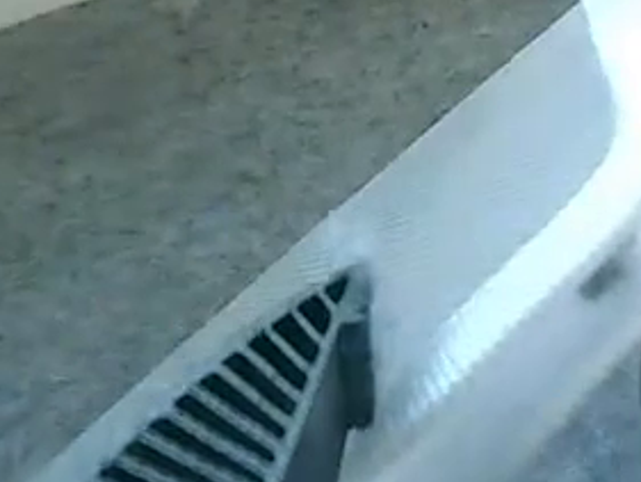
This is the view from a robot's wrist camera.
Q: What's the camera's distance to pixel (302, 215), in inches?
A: 14.4
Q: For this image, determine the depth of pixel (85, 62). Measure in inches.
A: 17.9
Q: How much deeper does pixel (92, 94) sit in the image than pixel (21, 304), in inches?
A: 3.2
